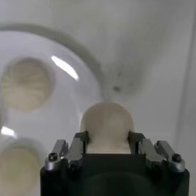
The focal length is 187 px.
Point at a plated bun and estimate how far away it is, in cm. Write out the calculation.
Pixel: (26, 84)
Edge pixels: (1, 96), (49, 75)
Apparent size = √((49 - 1)² + (96 - 75)²) = 52 px
Real size ≈ 8.9 cm
Depth = focal length × real size / apparent size = 187 × 8.9 / 52 = 32.0 cm
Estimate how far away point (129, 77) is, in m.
0.377
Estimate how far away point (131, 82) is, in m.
0.378
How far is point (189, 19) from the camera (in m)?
0.402
